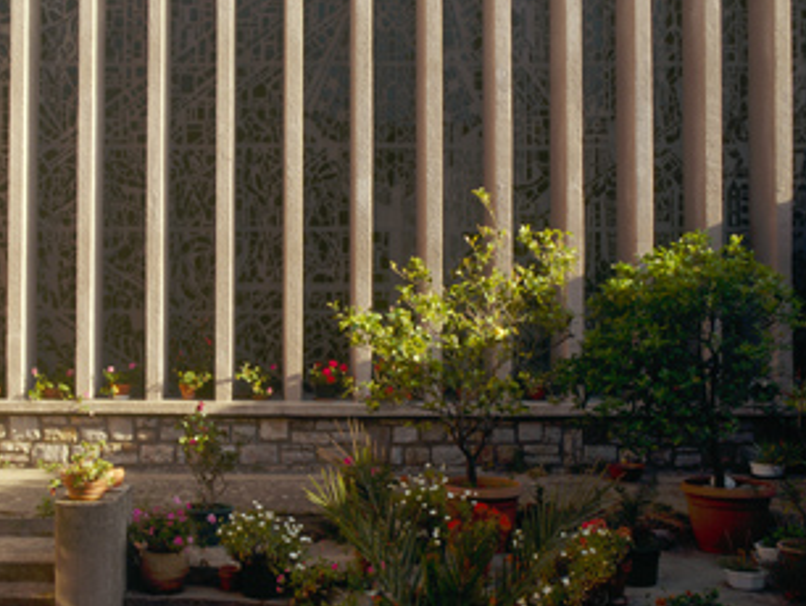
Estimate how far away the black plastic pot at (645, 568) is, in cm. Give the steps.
Edge pixels: (642, 543), (642, 588)
Physical size: about 33.9 cm
Size in the image = 588 - 543 = 45 px
Focal length: about 1010 px
Distance from the camera = focal length * physical size / size in the image = 1010 * 33.9 / 45 = 760.9 cm
